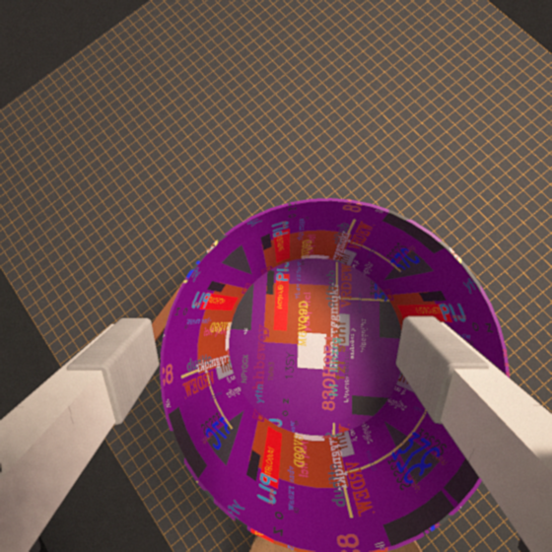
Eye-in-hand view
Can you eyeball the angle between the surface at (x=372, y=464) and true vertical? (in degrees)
Around 11°.
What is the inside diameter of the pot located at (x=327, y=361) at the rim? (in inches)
Around 8.6 in.
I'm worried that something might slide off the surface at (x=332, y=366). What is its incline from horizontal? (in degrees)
Around 0°.
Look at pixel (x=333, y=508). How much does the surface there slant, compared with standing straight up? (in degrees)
Around 8°.
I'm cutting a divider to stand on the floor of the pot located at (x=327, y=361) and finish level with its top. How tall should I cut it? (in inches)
Around 4.3 in.
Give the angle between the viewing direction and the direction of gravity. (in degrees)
Around 9°.
